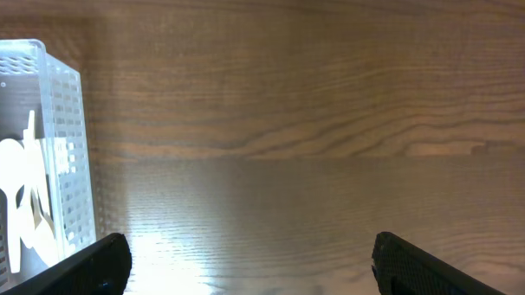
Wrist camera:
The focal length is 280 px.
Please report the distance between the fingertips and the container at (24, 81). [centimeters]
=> Estimated at 38.5 centimeters.
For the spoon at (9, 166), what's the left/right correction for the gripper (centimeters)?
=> It's 28.8 centimeters left.
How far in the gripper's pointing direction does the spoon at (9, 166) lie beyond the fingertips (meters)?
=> 0.226 meters along the approach axis.
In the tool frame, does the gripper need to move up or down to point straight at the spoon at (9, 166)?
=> It's down.
